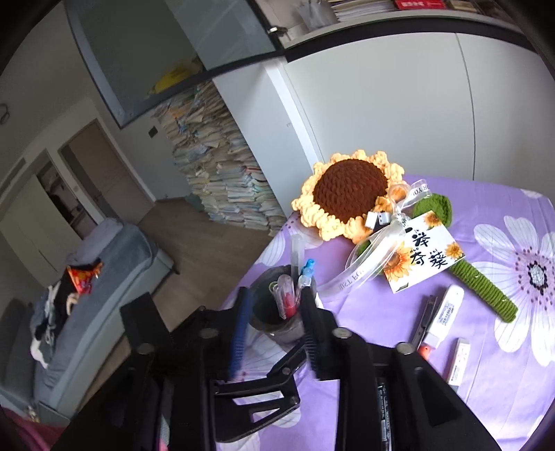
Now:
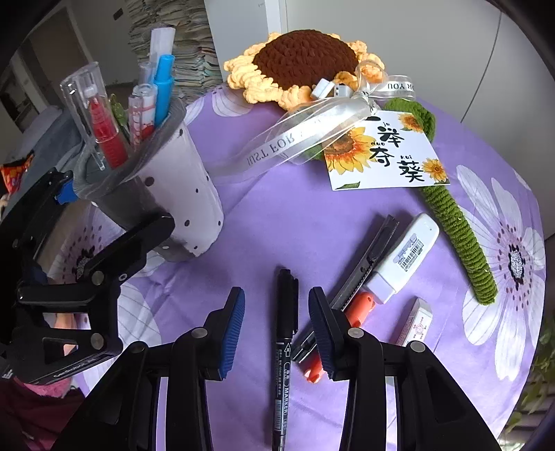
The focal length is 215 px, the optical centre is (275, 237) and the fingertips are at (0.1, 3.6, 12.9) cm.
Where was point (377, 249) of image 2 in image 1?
[426, 318]
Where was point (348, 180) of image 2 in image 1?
[401, 284]
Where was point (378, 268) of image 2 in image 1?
[429, 329]
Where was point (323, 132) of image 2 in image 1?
[381, 258]
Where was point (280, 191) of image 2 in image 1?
[362, 301]
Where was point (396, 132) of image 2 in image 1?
[424, 234]
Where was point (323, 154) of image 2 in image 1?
[383, 270]
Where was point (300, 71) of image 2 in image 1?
[352, 206]
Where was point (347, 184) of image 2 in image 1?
[401, 286]
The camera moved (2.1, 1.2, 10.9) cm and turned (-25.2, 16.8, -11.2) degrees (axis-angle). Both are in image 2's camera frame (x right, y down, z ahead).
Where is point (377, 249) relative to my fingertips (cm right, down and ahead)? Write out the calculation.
Match in image 1: (426, 318)
Lens distortion: too large to triangulate
Estimated depth: about 13.7 cm
Right of the camera: about 7.1 cm
Down from the camera: about 0.8 cm
From the fingertips = (right, down, depth) - fingertips = (7.1, 0.8, 13.7) - (0.1, 3.6, 12.9) = (7.0, -2.8, 0.8) cm
Is that point where the fingertips would close? no
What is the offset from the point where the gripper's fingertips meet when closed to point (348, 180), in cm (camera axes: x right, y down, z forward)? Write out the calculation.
Match in image 1: (401, 284)
Lens distortion: too large to triangulate
Estimated depth: about 14.4 cm
Right of the camera: about 5.2 cm
Down from the camera: about -4.0 cm
From the fingertips = (right, down, depth) - fingertips = (5.2, -4.0, 14.4) - (0.1, 3.6, 12.9) = (5.1, -7.6, 1.5) cm
Is that point where the fingertips would close? no
